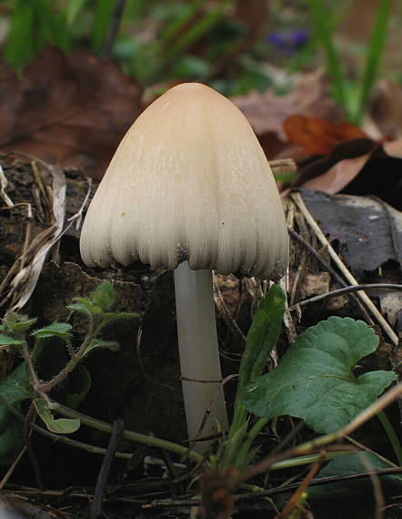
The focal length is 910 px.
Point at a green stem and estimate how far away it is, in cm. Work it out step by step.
Location: (131, 433)
Edge pixels: (56, 410), (202, 459)
Size in pixels = sqrt((202 - 56)^2 + (459 - 410)^2) = 154 px
Real size: about 3.2 cm
Distance = focal length * real size / size in pixels = 910 * 3.2 / 154 = 18.9 cm
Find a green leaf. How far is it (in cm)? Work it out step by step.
Location: (258, 348)
Edge pixels: (229, 439), (278, 286)
Size in pixels = sqrt((278 - 229)^2 + (439 - 286)^2) = 161 px
Real size: about 3.3 cm
Distance = focal length * real size / size in pixels = 910 * 3.3 / 161 = 18.7 cm
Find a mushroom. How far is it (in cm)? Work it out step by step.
Location: (189, 219)
Edge pixels: (181, 86), (203, 449)
Size in pixels = sqrt((203 - 181)^2 + (449 - 86)^2) = 364 px
Real size: about 7.1 cm
Distance = focal length * real size / size in pixels = 910 * 7.1 / 364 = 17.8 cm
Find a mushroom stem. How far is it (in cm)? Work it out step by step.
Location: (198, 352)
Edge pixels: (185, 261), (207, 447)
Size in pixels = sqrt((207 - 185)^2 + (447 - 261)^2) = 187 px
Real size: about 4.0 cm
Distance = focal length * real size / size in pixels = 910 * 4.0 / 187 = 19.5 cm
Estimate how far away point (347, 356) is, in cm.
18.5
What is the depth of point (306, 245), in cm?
22.5
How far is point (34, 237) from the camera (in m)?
0.22
